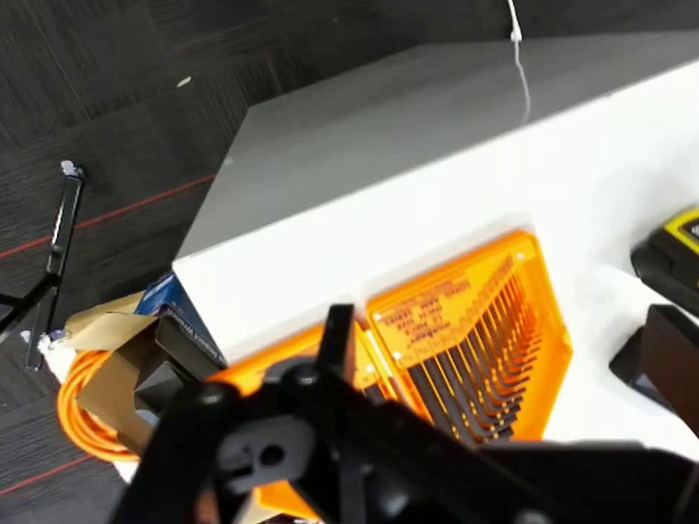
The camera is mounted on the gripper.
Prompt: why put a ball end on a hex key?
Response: To drive screws at an angle

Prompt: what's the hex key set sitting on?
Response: A white tabletop

Prompt: At what distance from the camera does the open orange hex key case at column 472, row 328 appear?
Response: 38.8 cm

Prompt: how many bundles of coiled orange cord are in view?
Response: Just one

Prompt: What's the camera depth reading for the surface at column 277, row 410?
Response: 11.3 cm

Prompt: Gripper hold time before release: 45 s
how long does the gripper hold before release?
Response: It holds for 45 s before release.

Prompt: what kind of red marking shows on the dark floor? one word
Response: Stripes

Prompt: The surface at column 108, row 52 nearer to the lens than the surface at column 150, row 503? Answer yes or no.
Response: no

